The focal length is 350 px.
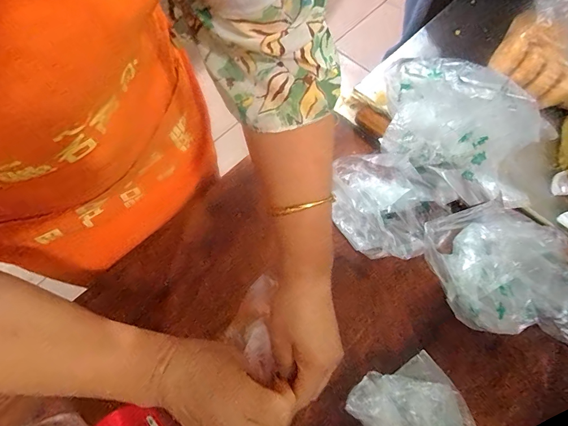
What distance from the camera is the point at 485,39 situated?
2.076 feet

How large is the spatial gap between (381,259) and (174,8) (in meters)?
0.383

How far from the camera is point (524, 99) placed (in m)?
0.430

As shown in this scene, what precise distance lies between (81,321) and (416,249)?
0.395 meters

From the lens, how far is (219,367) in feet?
0.987

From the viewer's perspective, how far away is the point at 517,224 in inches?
17.43

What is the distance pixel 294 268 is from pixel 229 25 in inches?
7.70

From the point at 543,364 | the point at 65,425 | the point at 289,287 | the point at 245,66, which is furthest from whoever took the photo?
the point at 543,364

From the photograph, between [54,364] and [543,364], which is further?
[543,364]

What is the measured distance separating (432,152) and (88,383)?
0.476 m

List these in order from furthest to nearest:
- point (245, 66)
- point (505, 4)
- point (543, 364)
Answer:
point (505, 4) → point (543, 364) → point (245, 66)

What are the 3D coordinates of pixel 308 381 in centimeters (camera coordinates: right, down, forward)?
(2.2, 14.9, 30.7)

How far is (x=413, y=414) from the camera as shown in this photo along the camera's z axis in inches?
15.33

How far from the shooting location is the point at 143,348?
306 mm

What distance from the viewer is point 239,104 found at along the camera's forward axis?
28.7 centimetres

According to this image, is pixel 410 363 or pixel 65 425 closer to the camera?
pixel 65 425

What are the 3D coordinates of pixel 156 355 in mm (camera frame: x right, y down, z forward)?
(-109, 123, 306)

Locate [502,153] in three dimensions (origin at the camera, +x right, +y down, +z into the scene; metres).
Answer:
(0.279, -0.076, 0.434)

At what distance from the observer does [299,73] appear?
0.906ft

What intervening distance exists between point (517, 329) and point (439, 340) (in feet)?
0.303

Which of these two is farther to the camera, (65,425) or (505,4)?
(505,4)

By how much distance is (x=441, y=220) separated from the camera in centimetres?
45.7

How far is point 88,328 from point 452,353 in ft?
1.343
